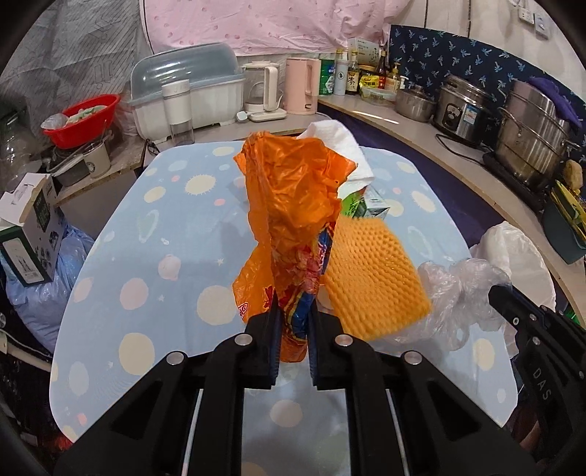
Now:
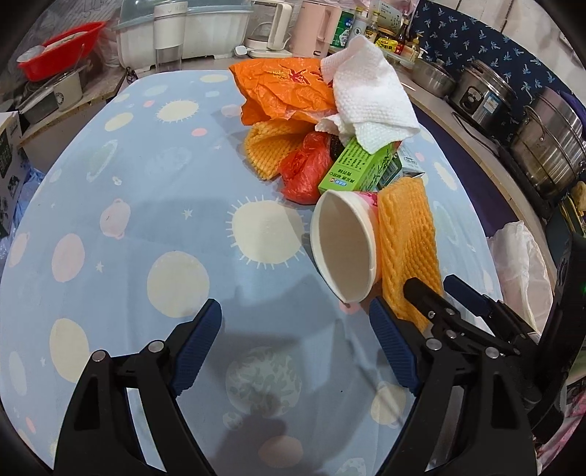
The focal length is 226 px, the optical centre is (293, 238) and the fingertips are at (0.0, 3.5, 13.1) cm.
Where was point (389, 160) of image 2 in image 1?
[356, 205]
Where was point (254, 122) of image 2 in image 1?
[256, 196]
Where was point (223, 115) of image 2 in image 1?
[236, 186]
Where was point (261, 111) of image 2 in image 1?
[260, 189]
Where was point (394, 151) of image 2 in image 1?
[360, 197]
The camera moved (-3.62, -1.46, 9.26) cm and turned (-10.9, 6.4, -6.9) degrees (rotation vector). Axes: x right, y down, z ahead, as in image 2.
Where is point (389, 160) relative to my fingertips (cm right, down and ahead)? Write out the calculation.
Same point in image 1: (356, 205)
Lens distortion: too large to triangulate
Depth by eye ≈ 20.9 cm
Right of the camera ≈ 9.9 cm
Down from the camera ≈ -8.0 cm
From the fingertips = (right, down, depth) - fingertips = (9.9, -8.0, 20.9) - (0.0, 3.5, 13.1) = (9.9, -11.5, 7.8) cm
Would the fingertips close on that exact spot? no
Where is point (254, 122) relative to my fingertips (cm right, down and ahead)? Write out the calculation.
Same point in image 1: (256, 196)
Lens distortion: too large to triangulate
Depth by eye ≈ 19.7 cm
Right of the camera ≈ -3.8 cm
Down from the camera ≈ -11.2 cm
From the fingertips = (right, down, depth) - fingertips = (-3.8, -11.2, 19.7) - (0.0, 3.5, 13.1) = (-3.8, -14.7, 6.6) cm
Would the fingertips close on that exact spot? no
